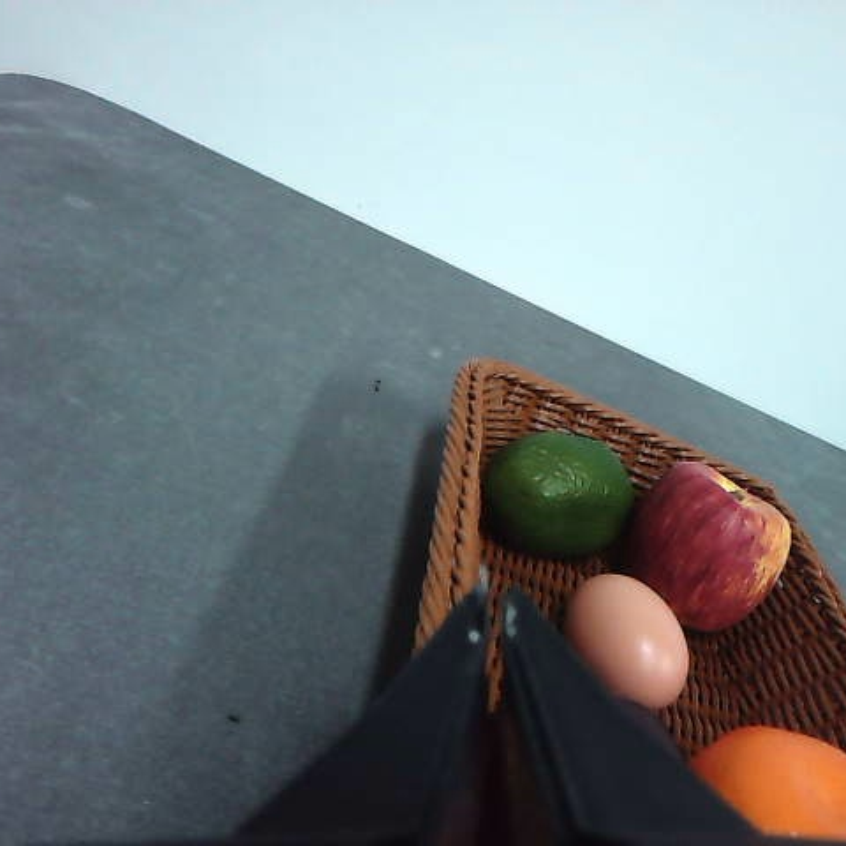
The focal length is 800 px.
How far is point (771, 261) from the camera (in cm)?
72.7
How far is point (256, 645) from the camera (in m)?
0.280
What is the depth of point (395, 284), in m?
0.634
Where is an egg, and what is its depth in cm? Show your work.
Location: (624, 640)
Opposite edges: (579, 587), (681, 689)
Size in pixels = √((681 - 579)² + (689 - 587)²) = 144 px
Real size ≈ 5.4 cm
Depth = focal length × real size / size in pixels = 800 × 5.4 / 144 = 30.0 cm
